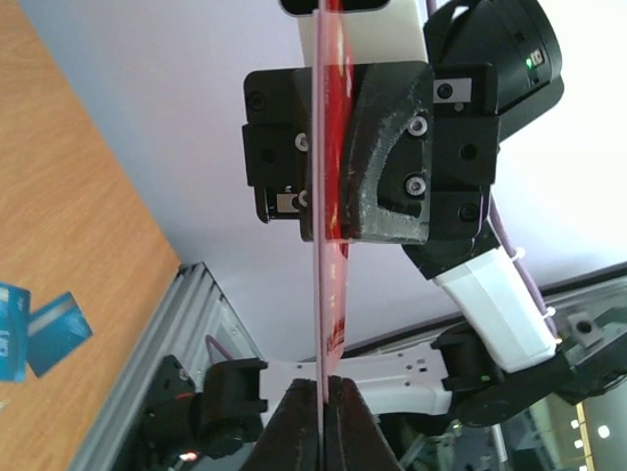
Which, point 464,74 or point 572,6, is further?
point 572,6

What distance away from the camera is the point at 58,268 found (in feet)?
1.52

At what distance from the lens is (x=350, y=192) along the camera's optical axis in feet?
0.34

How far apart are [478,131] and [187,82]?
53.0cm

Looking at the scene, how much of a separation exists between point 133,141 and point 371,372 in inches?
18.62

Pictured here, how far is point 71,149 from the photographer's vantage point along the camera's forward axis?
54.3 cm

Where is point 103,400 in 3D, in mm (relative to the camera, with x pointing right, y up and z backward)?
(-219, -172, -462)

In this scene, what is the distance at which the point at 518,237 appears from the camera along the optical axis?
0.72m

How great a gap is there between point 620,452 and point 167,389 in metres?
3.53

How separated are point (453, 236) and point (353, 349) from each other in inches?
27.27

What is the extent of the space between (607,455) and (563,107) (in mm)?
3330

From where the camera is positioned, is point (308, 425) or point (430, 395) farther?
point (430, 395)

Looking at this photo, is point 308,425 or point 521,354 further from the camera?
point 521,354

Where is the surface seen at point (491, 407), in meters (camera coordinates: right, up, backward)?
(0.170, -0.164, -0.419)

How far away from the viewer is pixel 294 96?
0.18 m

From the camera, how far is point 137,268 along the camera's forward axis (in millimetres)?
592

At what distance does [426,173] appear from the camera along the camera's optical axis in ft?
0.53

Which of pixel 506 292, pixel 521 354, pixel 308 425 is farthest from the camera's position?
pixel 521 354

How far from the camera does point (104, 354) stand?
1.591ft

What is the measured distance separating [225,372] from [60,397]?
15.4 cm

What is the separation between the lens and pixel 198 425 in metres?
0.46

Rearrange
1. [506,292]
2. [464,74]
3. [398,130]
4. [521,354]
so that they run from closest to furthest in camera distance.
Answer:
[398,130] → [464,74] → [506,292] → [521,354]

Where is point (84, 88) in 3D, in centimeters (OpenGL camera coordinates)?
(-31.6, 20.3, -62.0)
